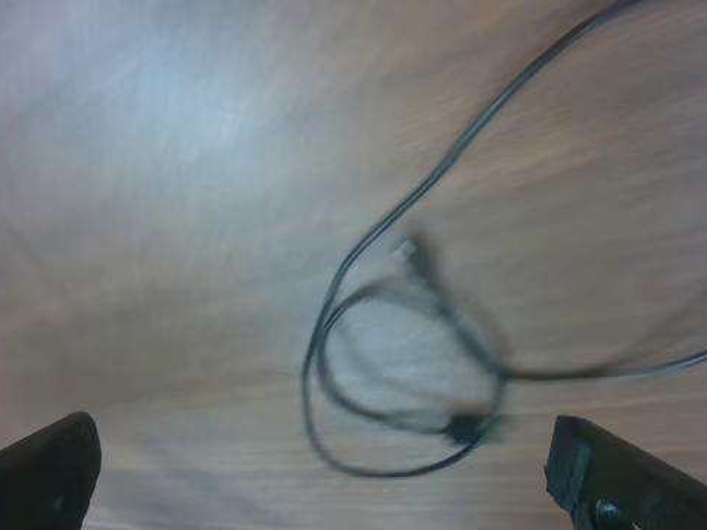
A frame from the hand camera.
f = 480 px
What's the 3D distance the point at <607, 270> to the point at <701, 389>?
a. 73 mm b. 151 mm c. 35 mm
a. 73 mm

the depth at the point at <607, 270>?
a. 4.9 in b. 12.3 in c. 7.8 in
c. 7.8 in

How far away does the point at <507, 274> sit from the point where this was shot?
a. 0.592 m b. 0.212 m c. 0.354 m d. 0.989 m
b. 0.212 m

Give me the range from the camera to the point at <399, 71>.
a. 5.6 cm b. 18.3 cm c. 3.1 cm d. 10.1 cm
b. 18.3 cm

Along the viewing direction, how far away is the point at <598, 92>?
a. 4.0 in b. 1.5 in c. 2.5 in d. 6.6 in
d. 6.6 in

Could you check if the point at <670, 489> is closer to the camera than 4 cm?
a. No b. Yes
a. No

